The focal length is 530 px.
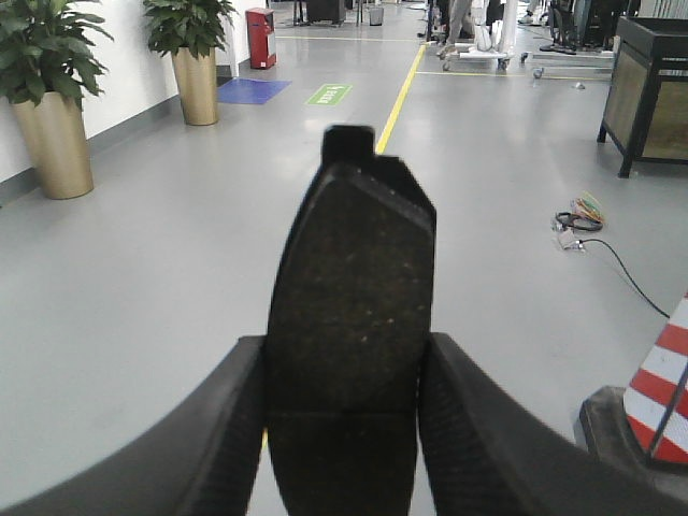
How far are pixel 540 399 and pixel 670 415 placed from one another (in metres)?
0.382

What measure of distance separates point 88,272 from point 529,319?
167.6 centimetres

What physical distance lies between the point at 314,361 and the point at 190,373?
1597 mm

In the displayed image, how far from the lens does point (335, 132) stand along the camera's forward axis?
0.383 ft

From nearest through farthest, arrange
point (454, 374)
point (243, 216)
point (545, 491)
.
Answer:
point (545, 491) < point (454, 374) < point (243, 216)

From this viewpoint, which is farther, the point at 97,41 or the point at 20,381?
the point at 97,41

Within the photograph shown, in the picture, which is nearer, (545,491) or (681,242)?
(545,491)

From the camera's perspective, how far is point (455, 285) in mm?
2015

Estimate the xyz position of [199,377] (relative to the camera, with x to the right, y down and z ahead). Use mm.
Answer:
(-422, 407, 1584)

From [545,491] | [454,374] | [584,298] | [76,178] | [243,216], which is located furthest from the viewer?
[76,178]

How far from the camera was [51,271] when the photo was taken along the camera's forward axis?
2.133 m

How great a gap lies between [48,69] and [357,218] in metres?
2.763

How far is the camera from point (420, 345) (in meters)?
0.113

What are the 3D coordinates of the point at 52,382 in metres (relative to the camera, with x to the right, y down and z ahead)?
(-0.852, 0.417, 1.580)

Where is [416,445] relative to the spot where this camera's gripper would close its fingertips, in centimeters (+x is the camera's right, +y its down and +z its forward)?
(1.7, 1.6, 0.1)

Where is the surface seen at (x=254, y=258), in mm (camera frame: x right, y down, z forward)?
(-362, 73, 2192)

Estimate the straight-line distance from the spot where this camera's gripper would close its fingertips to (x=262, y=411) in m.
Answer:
0.020

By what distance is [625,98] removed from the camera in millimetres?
3016

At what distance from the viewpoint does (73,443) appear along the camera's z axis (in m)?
1.382

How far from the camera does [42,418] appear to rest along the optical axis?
1.456 m

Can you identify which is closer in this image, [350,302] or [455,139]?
[350,302]

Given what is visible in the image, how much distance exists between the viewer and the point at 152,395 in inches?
60.09

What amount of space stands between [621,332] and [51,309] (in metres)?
1.959

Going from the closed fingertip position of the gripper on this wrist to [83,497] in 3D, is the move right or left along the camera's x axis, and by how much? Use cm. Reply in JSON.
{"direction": "left", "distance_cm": 3.0}

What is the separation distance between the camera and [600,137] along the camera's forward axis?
3471 mm

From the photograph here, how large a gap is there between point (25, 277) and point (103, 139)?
1489mm

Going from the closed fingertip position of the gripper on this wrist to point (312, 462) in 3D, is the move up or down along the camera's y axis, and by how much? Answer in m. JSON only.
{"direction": "down", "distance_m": 0.020}
